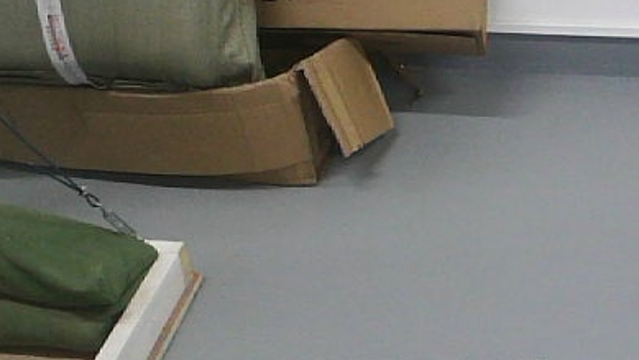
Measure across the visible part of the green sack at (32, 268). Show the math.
Actual span ≈ 15.0 cm
Edges: (28, 302), (39, 213)
Span in the image = √((39 − 28)² + (302 − 213)²) = 90 px
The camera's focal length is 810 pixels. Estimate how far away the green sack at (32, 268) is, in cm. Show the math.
Depth = focal length × actual span ÷ span in the image = 810 × 15.0 ÷ 90 = 135.0 cm
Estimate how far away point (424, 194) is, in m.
1.718
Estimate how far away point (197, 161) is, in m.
1.689
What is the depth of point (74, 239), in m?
1.321
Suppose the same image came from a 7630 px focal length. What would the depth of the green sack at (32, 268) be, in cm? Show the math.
Depth = focal length × actual span ÷ span in the image = 7630 × 15.0 ÷ 90 = 1271.7 cm
